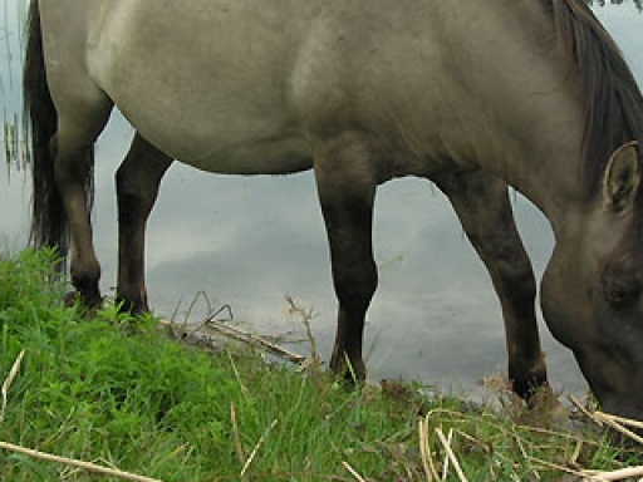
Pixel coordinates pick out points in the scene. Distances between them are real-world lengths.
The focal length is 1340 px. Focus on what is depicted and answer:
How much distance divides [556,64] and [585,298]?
0.71 metres

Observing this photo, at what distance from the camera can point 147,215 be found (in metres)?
5.83

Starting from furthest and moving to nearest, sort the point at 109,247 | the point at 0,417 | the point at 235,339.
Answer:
1. the point at 109,247
2. the point at 235,339
3. the point at 0,417

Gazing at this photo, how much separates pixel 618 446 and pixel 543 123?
0.97 metres

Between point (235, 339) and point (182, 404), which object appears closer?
point (182, 404)

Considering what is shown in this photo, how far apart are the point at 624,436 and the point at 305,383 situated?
1.00m

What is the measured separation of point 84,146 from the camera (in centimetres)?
572

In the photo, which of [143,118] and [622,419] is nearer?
[622,419]

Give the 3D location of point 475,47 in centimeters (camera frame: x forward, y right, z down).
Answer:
(410, 47, -60)

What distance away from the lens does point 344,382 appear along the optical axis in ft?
15.3

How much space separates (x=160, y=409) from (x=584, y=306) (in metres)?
1.28

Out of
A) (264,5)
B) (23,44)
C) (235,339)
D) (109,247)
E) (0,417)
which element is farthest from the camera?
(23,44)

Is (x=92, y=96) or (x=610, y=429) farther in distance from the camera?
(x=92, y=96)

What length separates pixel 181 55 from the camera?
492cm

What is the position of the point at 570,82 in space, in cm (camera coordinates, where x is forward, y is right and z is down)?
(395, 74, -47)

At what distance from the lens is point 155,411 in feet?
12.7

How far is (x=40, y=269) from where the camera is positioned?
466 cm

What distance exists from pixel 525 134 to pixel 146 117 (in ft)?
5.75

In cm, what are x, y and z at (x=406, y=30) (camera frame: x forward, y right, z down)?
(422, 27, -67)

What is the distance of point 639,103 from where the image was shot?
3863 millimetres

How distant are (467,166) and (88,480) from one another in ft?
5.52

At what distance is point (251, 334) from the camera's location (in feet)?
18.7

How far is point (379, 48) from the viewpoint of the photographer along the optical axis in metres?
4.24
